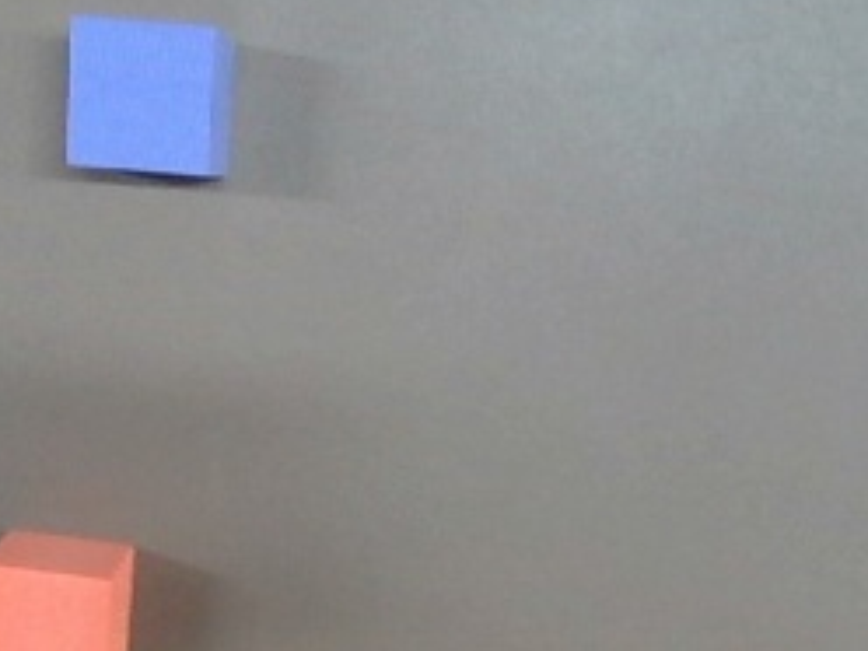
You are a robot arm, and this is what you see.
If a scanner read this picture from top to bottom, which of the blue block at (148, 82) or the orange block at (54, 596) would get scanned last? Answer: The orange block.
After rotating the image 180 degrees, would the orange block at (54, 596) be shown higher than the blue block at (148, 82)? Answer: Yes.
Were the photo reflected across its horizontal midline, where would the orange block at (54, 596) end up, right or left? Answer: Left.
